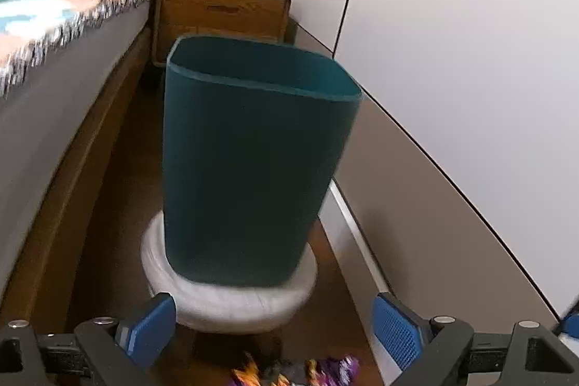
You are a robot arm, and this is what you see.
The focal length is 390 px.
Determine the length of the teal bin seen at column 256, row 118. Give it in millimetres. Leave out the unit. 347
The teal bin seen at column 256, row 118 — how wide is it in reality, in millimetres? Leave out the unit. 194
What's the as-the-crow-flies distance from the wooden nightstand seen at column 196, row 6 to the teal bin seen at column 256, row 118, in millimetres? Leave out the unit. 1101
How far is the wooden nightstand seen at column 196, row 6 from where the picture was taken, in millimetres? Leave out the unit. 1242
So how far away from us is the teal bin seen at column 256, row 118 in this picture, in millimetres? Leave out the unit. 373
